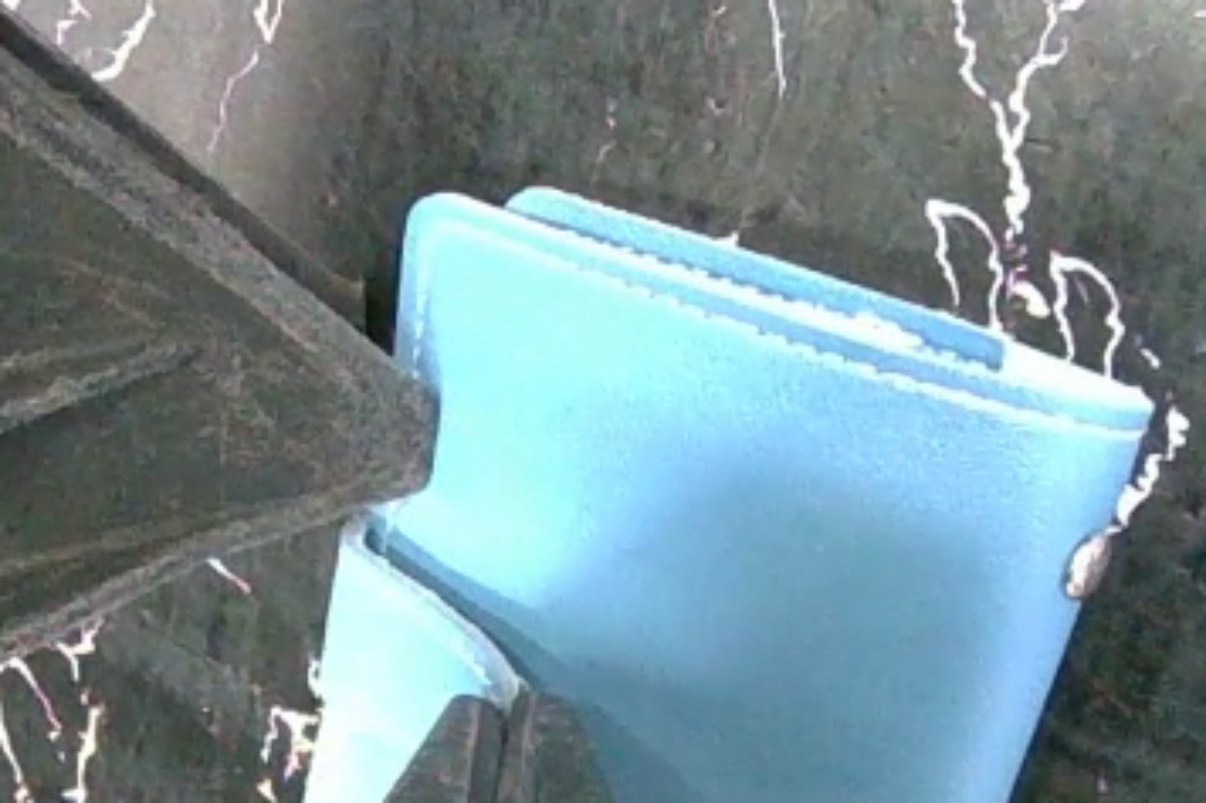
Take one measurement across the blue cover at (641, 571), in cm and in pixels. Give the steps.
True size ≈ 7.5 cm
Edge pixels: (373, 518), (1057, 655)
Apparent size = sqrt((1057 - 373)^2 + (655 - 518)^2) = 698 px
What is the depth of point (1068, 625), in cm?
13.8
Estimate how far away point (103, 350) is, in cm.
13.1
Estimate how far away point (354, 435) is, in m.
0.153
